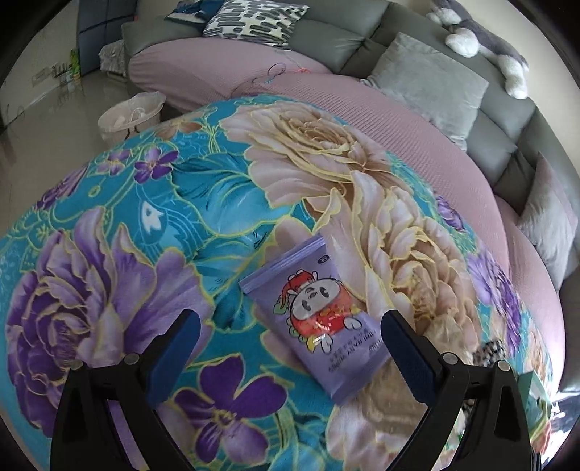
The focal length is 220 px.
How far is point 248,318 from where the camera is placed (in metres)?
0.134

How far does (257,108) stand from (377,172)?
17.9cm

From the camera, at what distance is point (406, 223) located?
0.713 ft

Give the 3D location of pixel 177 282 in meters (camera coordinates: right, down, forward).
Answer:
(-0.074, 0.022, 0.134)

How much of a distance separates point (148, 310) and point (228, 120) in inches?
8.63

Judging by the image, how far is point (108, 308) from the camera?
0.108 metres

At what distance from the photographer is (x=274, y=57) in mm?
510

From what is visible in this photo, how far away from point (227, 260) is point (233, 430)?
11.3 centimetres

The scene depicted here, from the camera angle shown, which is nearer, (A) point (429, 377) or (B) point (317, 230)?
(A) point (429, 377)

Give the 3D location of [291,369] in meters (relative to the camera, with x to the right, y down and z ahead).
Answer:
(0.002, 0.075, 0.126)

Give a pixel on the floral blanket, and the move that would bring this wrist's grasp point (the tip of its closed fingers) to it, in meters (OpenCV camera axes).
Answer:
(152, 225), offset (-0.101, -0.053, 0.012)

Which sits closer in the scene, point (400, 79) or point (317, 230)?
point (317, 230)

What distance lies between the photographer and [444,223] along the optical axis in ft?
0.814

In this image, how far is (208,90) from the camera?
453 millimetres

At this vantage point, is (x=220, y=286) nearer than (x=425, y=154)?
Yes

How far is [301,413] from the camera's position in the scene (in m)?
0.113

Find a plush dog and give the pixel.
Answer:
(482, 43)

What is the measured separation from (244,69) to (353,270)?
1.932 feet

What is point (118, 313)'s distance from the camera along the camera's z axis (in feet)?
0.359

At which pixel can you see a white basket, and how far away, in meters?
(127, 116), 0.507 meters

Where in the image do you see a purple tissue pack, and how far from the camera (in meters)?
(319, 319), 0.127 meters
